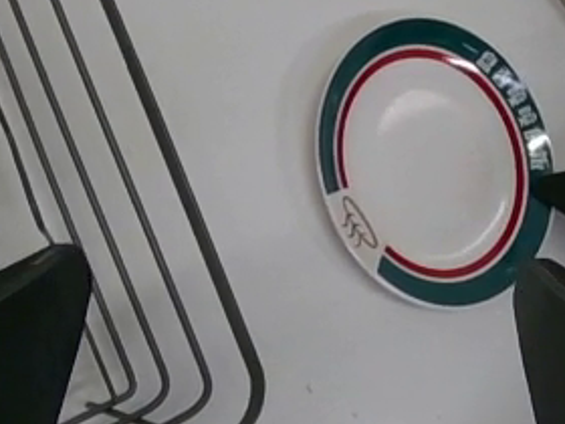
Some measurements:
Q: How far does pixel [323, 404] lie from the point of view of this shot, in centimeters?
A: 42.8 centimeters
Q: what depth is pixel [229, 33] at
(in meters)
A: 0.448 meters
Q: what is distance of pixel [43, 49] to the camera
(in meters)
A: 0.399 meters
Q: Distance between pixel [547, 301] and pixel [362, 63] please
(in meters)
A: 0.369 meters
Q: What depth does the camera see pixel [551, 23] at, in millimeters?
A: 569 millimeters
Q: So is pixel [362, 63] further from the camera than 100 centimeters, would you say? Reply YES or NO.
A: NO
